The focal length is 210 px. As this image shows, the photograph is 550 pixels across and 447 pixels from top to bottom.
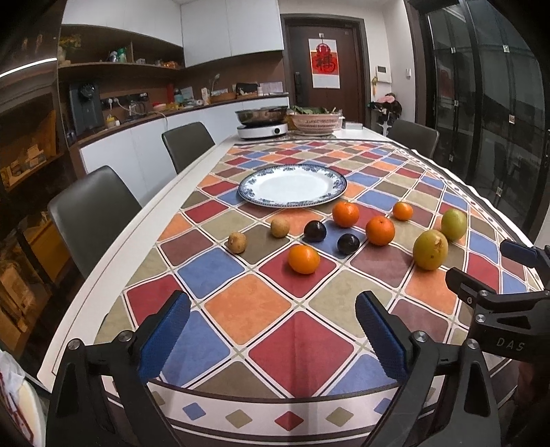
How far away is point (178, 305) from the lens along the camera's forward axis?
9.5 centimetres

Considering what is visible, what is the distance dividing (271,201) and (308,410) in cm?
31.1

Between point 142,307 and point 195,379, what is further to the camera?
point 142,307

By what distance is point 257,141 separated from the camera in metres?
0.862

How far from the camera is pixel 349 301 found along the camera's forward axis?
19.4cm

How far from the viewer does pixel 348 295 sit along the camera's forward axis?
20.0cm

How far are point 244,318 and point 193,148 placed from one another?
100.2 cm

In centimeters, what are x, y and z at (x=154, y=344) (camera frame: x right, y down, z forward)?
(-4.7, 4.4, 6.6)

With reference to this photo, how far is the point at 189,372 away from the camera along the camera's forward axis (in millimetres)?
144

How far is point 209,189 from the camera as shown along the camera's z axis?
1.503 ft

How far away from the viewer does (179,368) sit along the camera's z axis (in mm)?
147

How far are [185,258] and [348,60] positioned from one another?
2.758 metres

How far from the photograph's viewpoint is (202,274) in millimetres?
243

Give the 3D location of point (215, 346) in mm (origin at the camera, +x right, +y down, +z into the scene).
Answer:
(-52, 102, 167)

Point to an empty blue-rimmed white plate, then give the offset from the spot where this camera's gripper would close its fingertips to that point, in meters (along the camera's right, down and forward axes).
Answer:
(292, 198), offset (0.036, -0.099, 0.246)

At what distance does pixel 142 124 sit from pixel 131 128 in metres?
0.107

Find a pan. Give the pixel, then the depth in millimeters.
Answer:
(261, 117), 842 millimeters

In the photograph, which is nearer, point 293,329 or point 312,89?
point 293,329

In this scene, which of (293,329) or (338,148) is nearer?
(293,329)

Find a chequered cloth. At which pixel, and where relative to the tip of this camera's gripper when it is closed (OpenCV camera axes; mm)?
(248, 309), offset (-24, 41, 69)
